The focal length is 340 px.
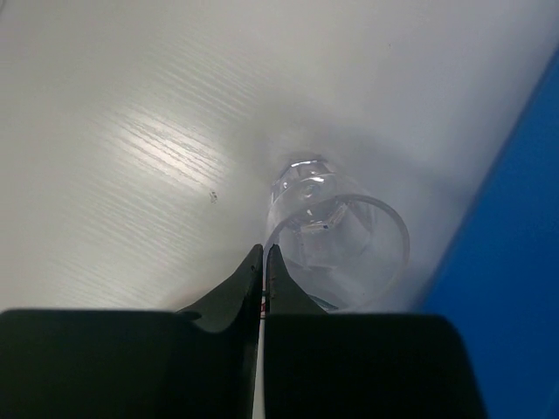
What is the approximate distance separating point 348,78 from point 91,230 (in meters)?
0.190

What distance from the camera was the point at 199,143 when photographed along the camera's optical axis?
214mm

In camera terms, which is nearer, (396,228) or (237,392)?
(237,392)

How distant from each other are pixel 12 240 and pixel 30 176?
1.64 inches

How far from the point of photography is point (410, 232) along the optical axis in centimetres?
23.8

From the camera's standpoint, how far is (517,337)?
150 millimetres

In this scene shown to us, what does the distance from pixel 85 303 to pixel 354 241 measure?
18.1 centimetres

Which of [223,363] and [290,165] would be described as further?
[290,165]

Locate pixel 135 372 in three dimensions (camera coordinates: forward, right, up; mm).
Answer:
(30, -13, -14)

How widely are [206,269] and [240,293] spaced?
5.59 inches

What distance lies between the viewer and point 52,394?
29mm

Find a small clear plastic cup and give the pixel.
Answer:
[335,231]

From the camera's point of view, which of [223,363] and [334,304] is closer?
[223,363]

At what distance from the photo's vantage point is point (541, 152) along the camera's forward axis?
191 millimetres

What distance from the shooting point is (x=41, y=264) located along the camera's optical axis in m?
0.214

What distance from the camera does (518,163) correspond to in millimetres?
207

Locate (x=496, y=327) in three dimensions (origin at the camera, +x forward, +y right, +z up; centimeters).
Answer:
(16.4, 10.5, -5.6)

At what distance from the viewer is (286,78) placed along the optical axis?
214mm
